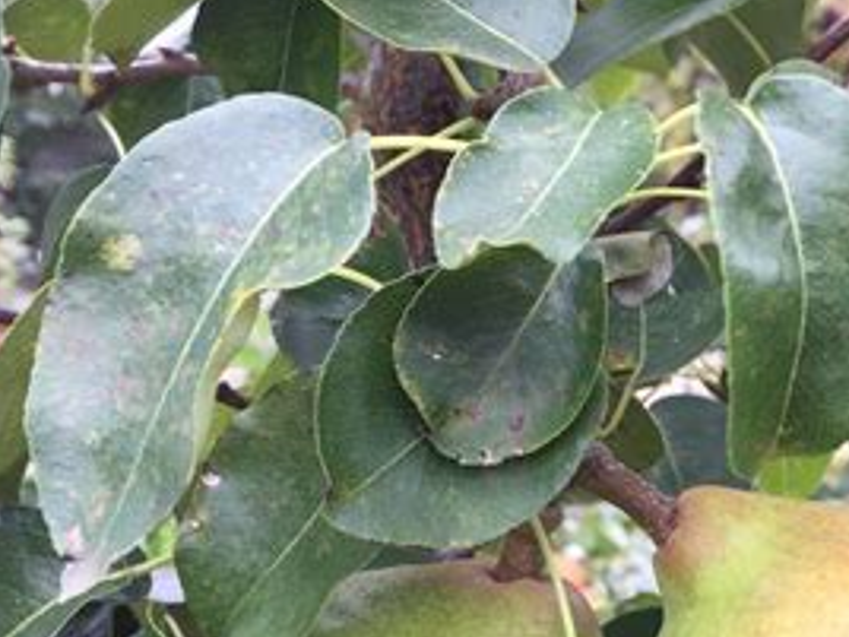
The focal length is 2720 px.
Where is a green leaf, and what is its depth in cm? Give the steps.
Pixel: (175, 305)
Edge pixels: (49, 521), (296, 102)
Apparent size = √((296 − 49)² + (521 − 102)²) = 486 px
True size ≈ 7.6 cm
Depth = focal length × true size / apparent size = 2720 × 7.6 / 486 = 42.5 cm
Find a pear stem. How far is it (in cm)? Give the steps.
Pixel: (628, 492)
Edge pixels: (584, 457), (673, 527)
Apparent size = √((673 − 584)² + (527 − 457)²) = 113 px
True size ≈ 2.1 cm
Depth = focal length × true size / apparent size = 2720 × 2.1 / 113 = 50.5 cm
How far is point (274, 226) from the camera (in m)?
0.433
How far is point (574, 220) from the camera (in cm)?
42.5
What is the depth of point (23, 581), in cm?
49.8
